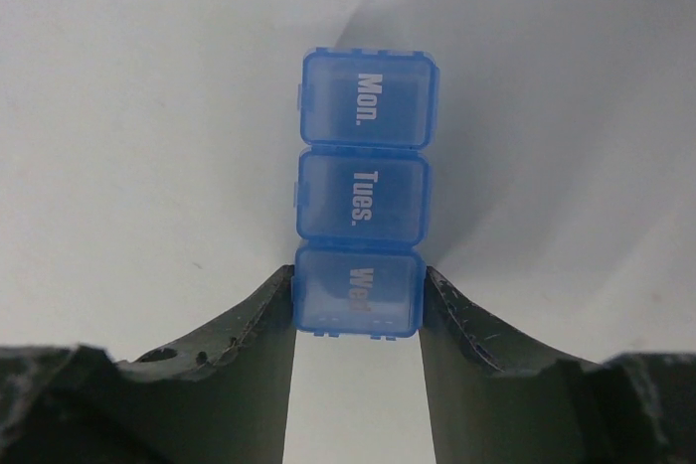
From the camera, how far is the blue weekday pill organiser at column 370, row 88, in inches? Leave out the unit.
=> 4.5
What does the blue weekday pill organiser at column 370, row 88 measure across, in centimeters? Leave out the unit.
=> 3.7
